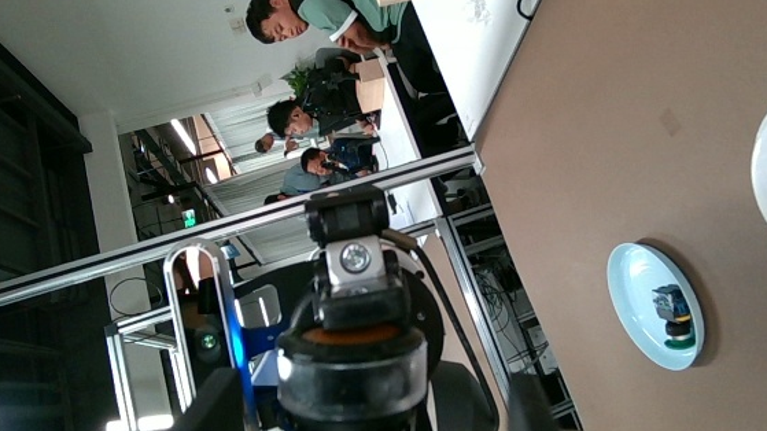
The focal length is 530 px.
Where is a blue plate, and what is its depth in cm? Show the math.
Position in the image: (640, 268)
Edge pixels: (625, 243), (687, 367)
Apparent span = sqrt((687 - 625)**2 + (367 - 243)**2) = 139 px
Physical span ~ 18.7 cm
Distance = focal length * physical span / apparent span = 530 * 18.7 / 139 = 71.3 cm
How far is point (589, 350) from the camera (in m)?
1.043
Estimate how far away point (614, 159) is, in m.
0.775
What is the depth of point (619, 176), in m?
0.772
